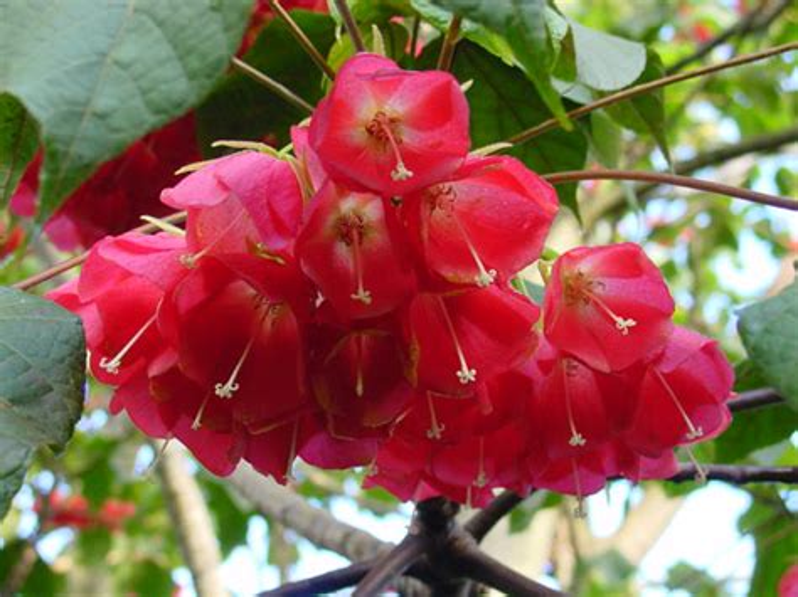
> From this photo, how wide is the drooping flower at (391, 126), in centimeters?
3.0 cm.
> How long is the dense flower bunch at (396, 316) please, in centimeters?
13.2 cm.
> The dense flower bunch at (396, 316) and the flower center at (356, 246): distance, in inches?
0.8 in.
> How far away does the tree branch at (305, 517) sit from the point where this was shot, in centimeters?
58.4 cm.
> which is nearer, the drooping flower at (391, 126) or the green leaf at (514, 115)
The drooping flower.
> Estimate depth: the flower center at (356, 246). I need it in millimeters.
336 mm.
